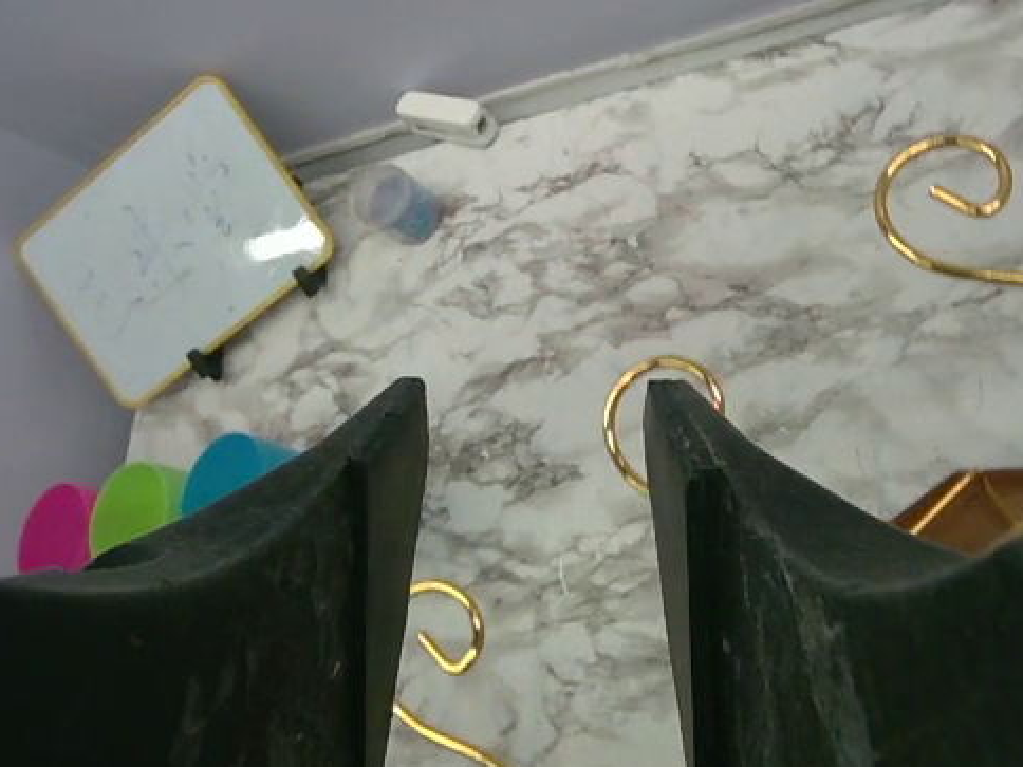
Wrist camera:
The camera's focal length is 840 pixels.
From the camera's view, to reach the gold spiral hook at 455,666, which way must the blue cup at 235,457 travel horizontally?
right

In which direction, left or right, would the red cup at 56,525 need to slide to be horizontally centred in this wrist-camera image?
right

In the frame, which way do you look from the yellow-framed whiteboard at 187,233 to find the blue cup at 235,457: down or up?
down

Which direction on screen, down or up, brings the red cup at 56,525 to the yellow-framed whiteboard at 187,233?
up

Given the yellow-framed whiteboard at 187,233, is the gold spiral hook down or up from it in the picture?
down

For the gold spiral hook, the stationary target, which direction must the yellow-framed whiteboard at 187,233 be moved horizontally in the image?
right

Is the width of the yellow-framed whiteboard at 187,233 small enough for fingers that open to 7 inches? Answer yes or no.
No.

